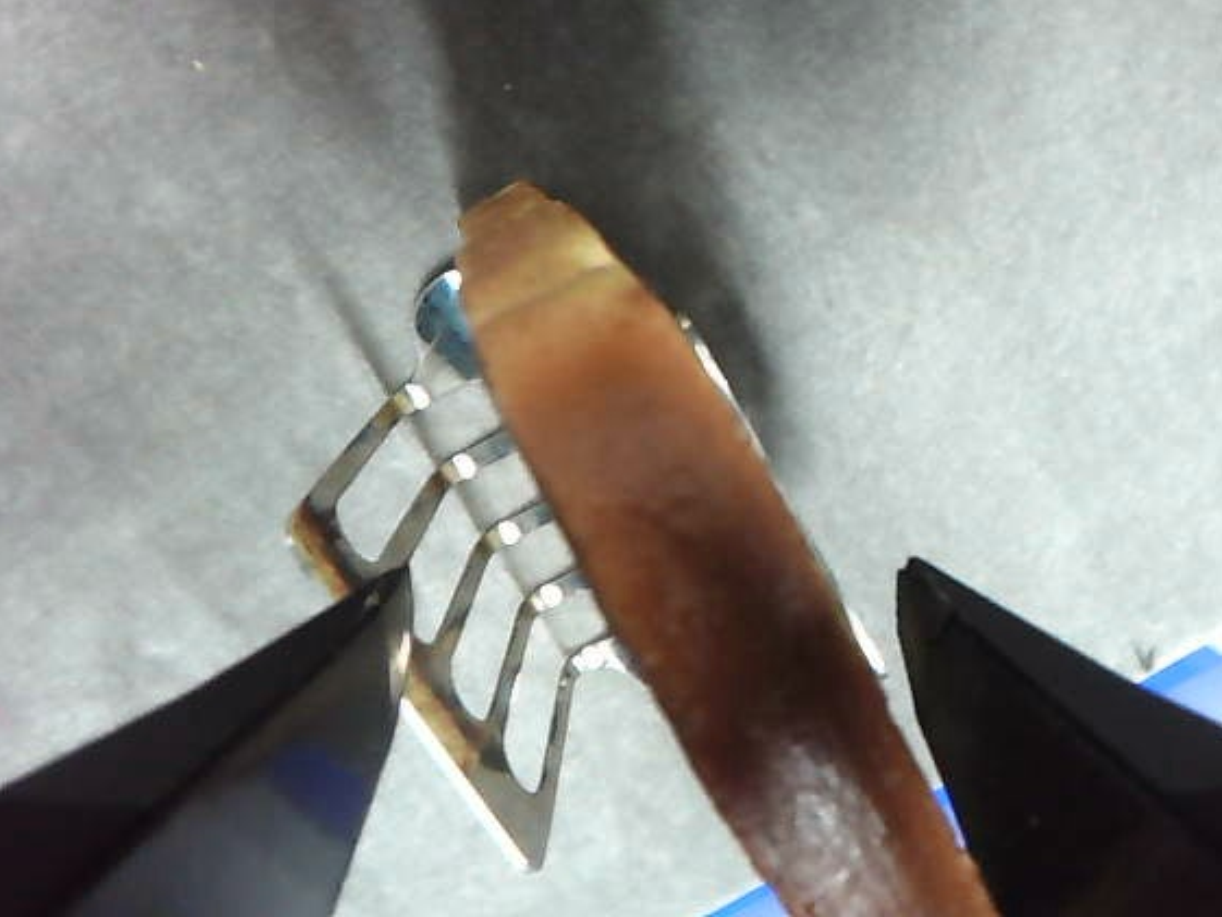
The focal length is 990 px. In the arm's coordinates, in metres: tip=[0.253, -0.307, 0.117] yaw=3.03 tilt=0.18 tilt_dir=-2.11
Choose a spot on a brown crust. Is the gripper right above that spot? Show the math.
Brown crust: at (663, 593)
Spot straight below the gripper: (664, 633)
Gap right in the image ≈ -0.001 m
Gap up in the image ≈ 0.011 m
Image right, in the arm's axes = (cos(yaw), sin(yaw)) = (cos(3.03), sin(3.03)) = (-0.994, 0.111)
Image up, in the arm's axes = (-sin(yaw), cos(yaw)) = (-0.111, -0.994)
Move = gap right × image right + gap up × image up = -0.001 × (-0.994, 0.111) + 0.011 × (-0.111, -0.994) = (0.000, -0.011) m
Target = tip + move = (0.253, -0.307) + (0.000, -0.011) = (0.253, -0.318) m
Distance to move = √(0.000² + (-0.011)²) = 0.011 m
Lined up (within 0.02 m)? 0.011 < 0.02, so yes
